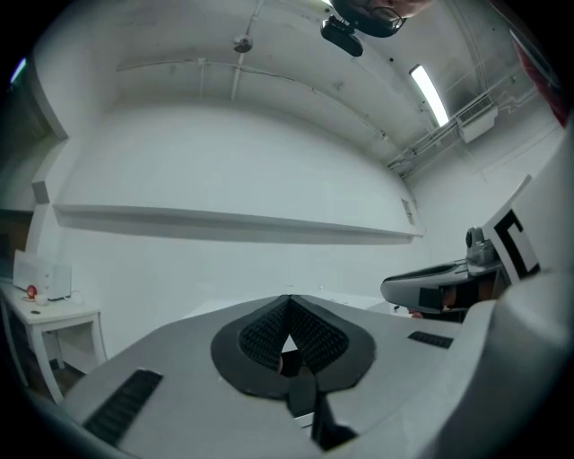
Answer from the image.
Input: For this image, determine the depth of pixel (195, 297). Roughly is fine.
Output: 69 cm
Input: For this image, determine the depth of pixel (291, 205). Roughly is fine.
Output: 102 cm
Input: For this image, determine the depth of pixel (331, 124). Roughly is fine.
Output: 169 cm
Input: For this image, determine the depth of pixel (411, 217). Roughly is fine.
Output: 217 cm
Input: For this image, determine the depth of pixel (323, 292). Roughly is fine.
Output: 105 cm
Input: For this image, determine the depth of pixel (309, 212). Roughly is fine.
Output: 107 cm
